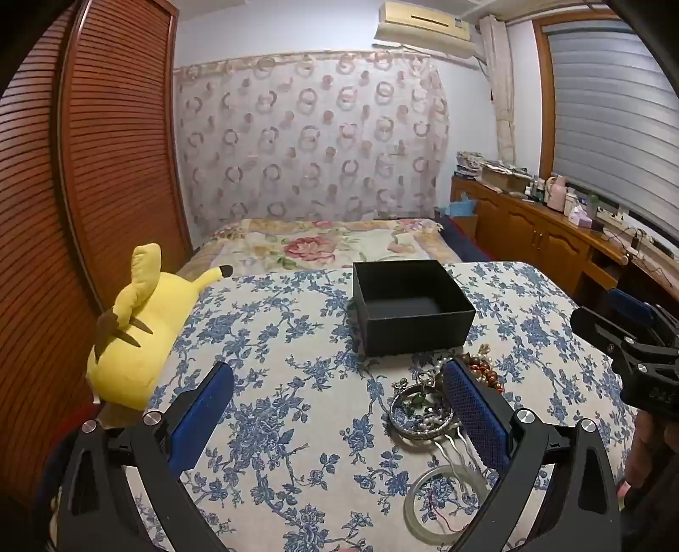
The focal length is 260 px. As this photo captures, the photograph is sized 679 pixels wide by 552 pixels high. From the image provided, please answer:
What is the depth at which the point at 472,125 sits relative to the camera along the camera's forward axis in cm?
183.7

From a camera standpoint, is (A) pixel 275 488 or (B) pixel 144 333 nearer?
(A) pixel 275 488

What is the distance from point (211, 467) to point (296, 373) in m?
0.138

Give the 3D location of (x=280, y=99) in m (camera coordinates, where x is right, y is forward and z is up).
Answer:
(-0.467, 1.641, 1.508)

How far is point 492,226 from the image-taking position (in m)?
1.669

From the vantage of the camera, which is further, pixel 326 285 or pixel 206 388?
pixel 326 285

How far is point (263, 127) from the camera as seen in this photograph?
5.710 feet

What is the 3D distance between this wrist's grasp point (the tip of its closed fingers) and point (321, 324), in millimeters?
215

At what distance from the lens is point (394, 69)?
156.2 cm

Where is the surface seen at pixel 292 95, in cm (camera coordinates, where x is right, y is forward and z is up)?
(-37.5, 163.4, 154.0)

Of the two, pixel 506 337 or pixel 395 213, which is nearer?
pixel 506 337

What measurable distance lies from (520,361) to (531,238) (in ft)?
4.818

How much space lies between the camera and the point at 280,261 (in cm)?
111.7

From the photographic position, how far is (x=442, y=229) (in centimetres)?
143.0

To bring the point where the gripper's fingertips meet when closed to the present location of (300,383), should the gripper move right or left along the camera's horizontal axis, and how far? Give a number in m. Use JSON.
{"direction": "left", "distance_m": 0.041}

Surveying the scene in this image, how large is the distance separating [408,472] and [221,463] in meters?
0.164

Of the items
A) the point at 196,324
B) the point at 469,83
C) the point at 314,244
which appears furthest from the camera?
the point at 469,83

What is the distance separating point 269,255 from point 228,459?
1046 mm

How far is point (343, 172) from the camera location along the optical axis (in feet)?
6.659

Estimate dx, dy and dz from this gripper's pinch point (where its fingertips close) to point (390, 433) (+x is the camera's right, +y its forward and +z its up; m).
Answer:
(0.047, 0.079, -0.097)

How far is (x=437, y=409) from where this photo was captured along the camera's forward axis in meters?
0.216

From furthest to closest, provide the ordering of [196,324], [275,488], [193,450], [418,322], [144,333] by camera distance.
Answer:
[144,333]
[196,324]
[418,322]
[275,488]
[193,450]

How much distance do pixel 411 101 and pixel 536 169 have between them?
117.3 cm

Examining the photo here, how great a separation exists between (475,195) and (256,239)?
67.01 inches

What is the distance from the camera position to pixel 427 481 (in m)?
0.165

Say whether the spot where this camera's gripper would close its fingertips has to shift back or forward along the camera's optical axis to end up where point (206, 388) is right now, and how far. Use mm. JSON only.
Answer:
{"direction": "back", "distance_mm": 48}

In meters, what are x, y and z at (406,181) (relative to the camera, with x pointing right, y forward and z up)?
(0.590, 2.098, 0.946)
